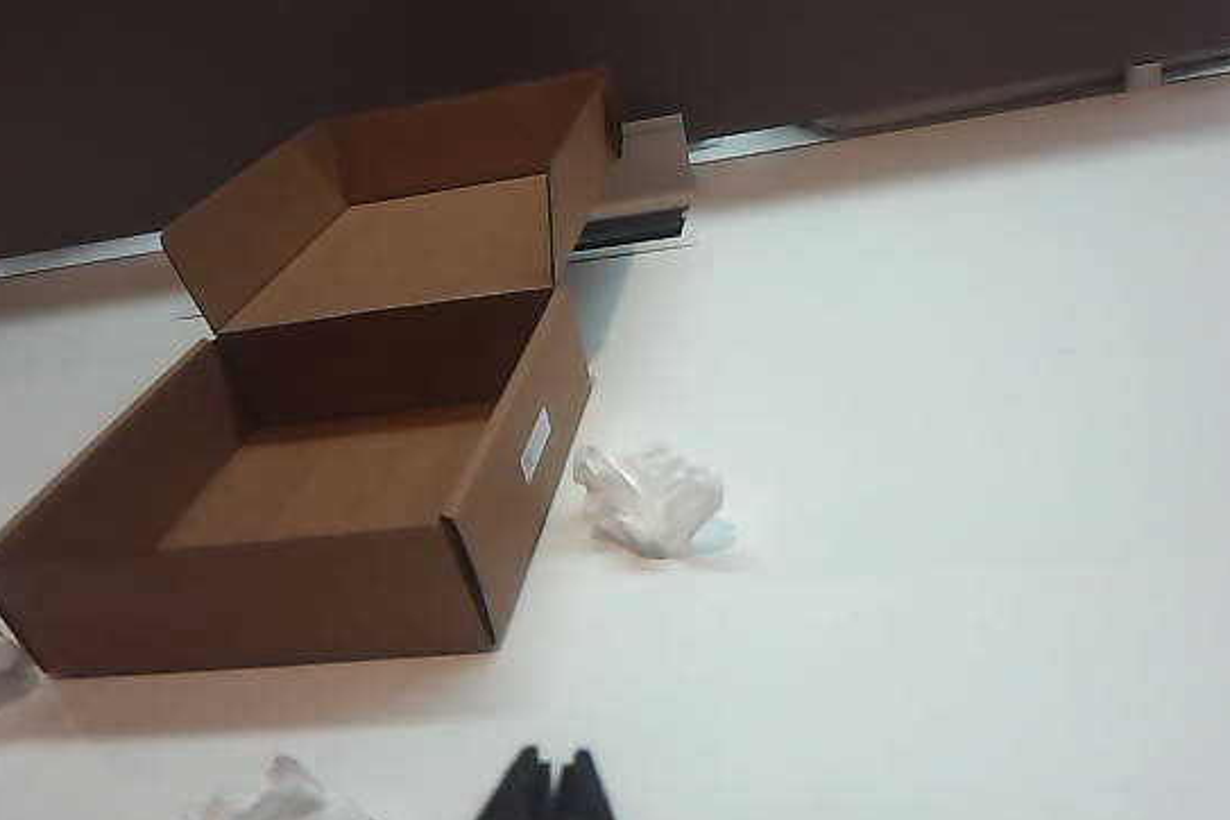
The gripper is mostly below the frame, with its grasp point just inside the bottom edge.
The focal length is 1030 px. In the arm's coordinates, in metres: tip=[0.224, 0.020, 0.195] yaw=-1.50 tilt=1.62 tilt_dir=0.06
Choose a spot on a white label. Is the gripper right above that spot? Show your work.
White label: pixel (537, 440)
Where the gripper would land: below the image
Gap right in the image ≈ -0.079 m
Gap up in the image ≈ 0.313 m
Image right, in the arm's axes = (cos(yaw), sin(yaw)) = (cos(-1.50), sin(-1.50)) = (0.071, -0.997)
Image up, in the arm's axes = (-sin(yaw), cos(yaw)) = (0.997, 0.071)
Move = gap right × image right + gap up × image up = -0.079 × (0.071, -0.997) + 0.313 × (0.997, 0.071) = (0.306, 0.101) m
Target = tip + move = (0.224, 0.020) + (0.306, 0.101) = (0.530, 0.121) m
Length of the move = √(0.306² + 0.101²) = 0.322 m
Lined up (within 0.02 m)? 0.322 ≥ 0.02, so no
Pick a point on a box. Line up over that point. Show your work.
Box: pixel (331, 483)
Where the gripper would land: below the image
Gap right in the image ≈ -0.196 m
Gap up in the image ≈ 0.354 m
Image right, in the arm's axes = (cos(yaw), sin(yaw)) = (cos(-1.50), sin(-1.50)) = (0.071, -0.997)
Image up, in the arm's axes = (-sin(yaw), cos(yaw)) = (0.997, 0.071)
Move = gap right × image right + gap up × image up = -0.196 × (0.071, -0.997) + 0.354 × (0.997, 0.071) = (0.339, 0.221) m
Target = tip + move = (0.224, 0.020) + (0.339, 0.221) = (0.563, 0.241) m
Length of the move = √(0.339² + 0.221²) = 0.405 m
Lined up before the move (within 0.02 m)? 0.405 ≥ 0.02, so no
